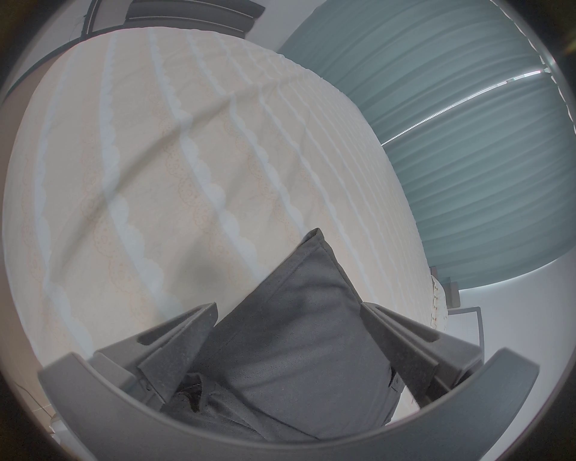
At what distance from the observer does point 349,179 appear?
1.034 ft

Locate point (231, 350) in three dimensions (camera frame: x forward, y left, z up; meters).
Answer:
(0.100, 0.045, -0.094)

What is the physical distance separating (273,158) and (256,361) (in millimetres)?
220

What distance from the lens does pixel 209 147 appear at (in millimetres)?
138

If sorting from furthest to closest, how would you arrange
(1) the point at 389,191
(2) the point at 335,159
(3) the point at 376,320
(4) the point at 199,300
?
(1) the point at 389,191, (2) the point at 335,159, (4) the point at 199,300, (3) the point at 376,320

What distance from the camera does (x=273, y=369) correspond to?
11.4 cm

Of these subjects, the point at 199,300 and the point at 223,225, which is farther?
the point at 223,225

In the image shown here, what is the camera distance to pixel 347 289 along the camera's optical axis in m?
0.203

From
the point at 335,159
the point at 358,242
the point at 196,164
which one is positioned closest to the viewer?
the point at 196,164

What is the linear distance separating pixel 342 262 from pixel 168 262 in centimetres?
21.3

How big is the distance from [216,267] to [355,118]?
0.871 m

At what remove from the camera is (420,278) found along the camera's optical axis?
0.624 meters

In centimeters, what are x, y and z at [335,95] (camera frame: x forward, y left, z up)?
(55.2, -21.7, 61.3)

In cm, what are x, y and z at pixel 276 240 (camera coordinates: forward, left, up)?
(16.1, 1.2, -1.0)

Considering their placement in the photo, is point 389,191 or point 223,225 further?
point 389,191

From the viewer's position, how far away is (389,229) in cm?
41.6

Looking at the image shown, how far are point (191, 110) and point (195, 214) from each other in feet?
0.410

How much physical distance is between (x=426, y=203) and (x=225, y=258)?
5.409 ft

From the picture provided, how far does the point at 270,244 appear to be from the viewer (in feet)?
0.511

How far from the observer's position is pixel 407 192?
1.183 m

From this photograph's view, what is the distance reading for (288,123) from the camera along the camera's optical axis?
235mm

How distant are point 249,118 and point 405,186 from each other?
4.990 ft

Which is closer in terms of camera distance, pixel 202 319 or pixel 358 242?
pixel 202 319
